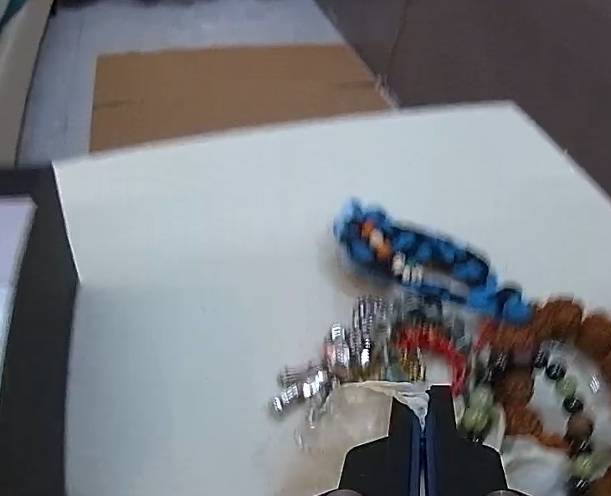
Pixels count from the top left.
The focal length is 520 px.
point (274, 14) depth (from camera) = 56.8 in
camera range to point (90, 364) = 6.8 in
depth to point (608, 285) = 9.0 in
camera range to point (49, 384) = 5.6 in
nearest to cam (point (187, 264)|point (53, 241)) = Point (53, 241)
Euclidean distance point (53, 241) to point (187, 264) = 2.6 in
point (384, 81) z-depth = 47.0 in
